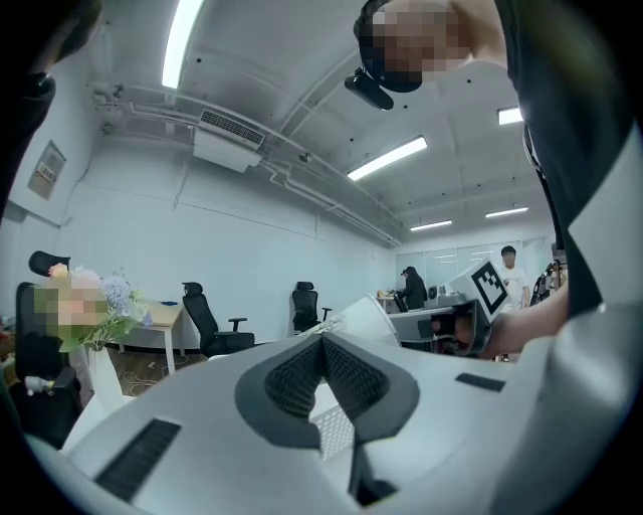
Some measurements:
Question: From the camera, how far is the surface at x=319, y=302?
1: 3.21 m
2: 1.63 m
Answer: 1

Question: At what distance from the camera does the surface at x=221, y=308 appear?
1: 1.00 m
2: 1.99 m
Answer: 2

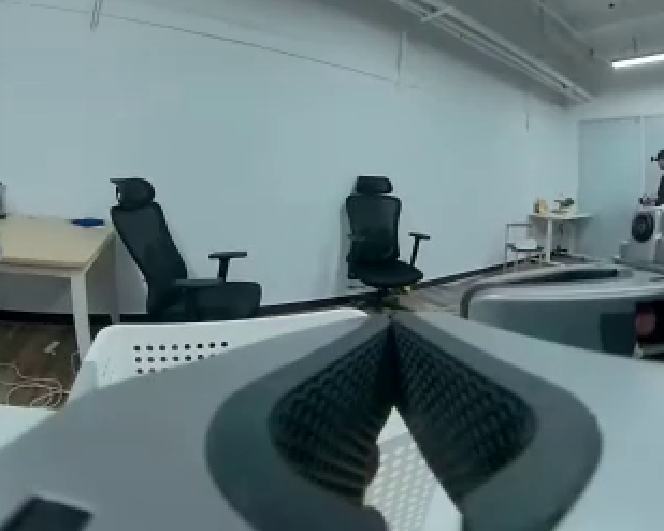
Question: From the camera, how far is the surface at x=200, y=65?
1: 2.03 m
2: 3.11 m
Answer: 1

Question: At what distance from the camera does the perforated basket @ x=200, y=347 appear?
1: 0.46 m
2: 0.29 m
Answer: 1

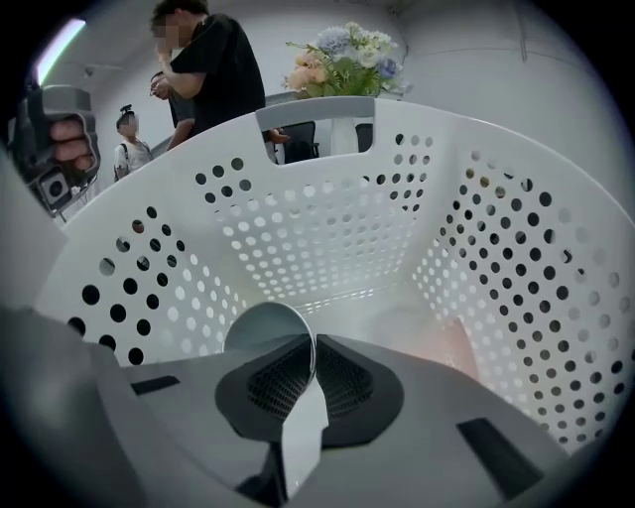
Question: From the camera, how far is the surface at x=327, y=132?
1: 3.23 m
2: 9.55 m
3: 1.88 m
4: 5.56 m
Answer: 3

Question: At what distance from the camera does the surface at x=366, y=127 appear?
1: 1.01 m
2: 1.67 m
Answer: 1

